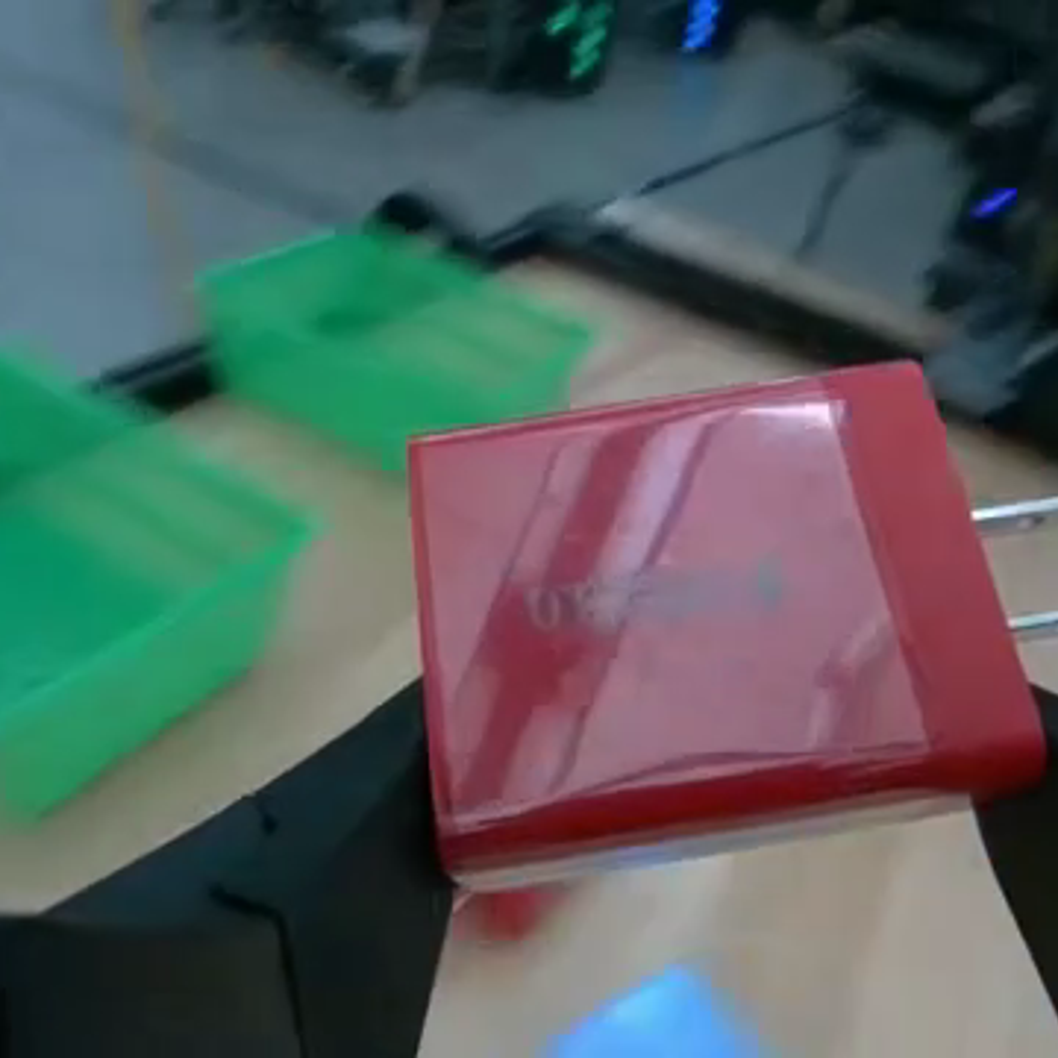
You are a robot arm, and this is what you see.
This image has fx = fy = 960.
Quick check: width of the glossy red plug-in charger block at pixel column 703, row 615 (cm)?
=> Maybe 5.1cm.
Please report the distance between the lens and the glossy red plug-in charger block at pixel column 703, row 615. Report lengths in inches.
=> About 3.3in.
